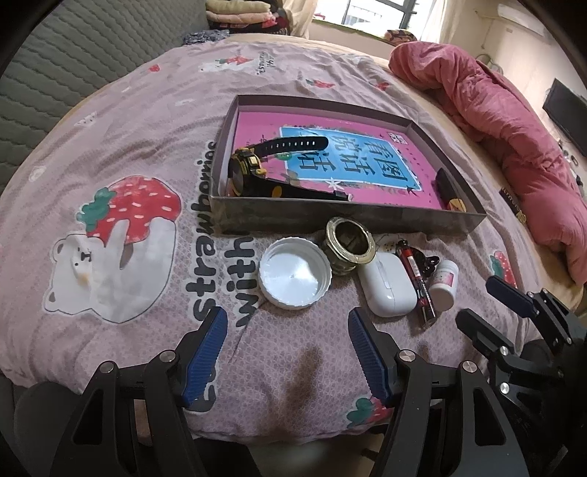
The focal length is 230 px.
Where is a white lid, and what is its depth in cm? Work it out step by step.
Pixel: (295, 276)
Endpoints: (269, 246), (316, 301)
Apparent size = sqrt((316 - 269)^2 + (301 - 246)^2) = 72 px
True size: about 5.1 cm
Depth = focal length * true size / apparent size = 230 * 5.1 / 72 = 16.3 cm
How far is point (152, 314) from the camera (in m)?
0.133
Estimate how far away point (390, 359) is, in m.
0.073
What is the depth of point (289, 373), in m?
0.133
